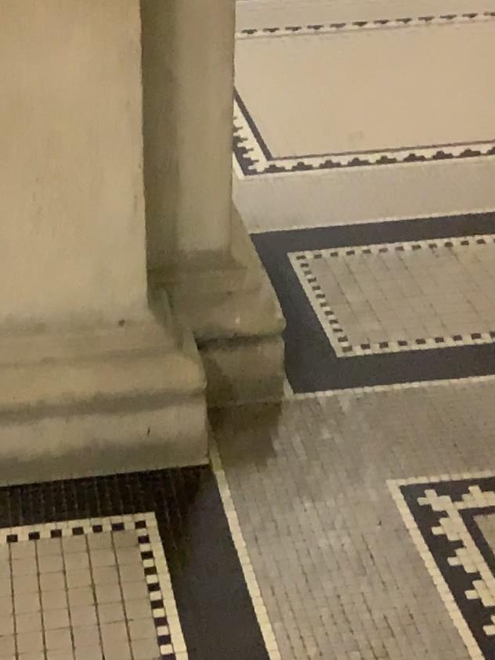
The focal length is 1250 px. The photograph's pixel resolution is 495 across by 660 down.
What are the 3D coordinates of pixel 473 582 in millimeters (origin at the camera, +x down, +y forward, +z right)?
(413, 2066, 370)

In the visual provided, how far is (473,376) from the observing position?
2598 mm

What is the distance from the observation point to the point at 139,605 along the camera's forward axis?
2.01m

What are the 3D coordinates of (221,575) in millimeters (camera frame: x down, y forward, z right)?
(410, 2067, -44)

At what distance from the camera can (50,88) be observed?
78.7 inches

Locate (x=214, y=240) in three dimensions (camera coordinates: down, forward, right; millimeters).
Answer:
(-170, 2395, -62)

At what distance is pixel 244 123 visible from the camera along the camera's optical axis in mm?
3723

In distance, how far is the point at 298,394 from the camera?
2.53m

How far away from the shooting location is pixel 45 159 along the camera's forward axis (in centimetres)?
206

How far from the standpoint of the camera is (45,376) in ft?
7.25

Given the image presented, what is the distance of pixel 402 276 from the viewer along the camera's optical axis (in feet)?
9.79

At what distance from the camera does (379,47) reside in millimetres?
4366
